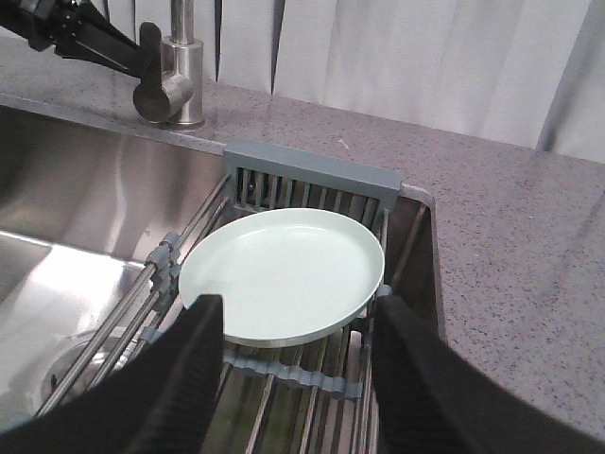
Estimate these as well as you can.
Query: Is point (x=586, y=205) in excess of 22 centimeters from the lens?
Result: Yes.
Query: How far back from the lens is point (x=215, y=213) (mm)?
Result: 493 millimeters.
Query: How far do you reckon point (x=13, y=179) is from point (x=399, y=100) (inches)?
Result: 19.9 inches.
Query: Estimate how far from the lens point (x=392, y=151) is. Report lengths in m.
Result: 0.563 meters.
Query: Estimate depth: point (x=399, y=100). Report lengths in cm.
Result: 63.6 centimeters.
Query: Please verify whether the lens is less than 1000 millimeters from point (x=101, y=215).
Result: Yes.
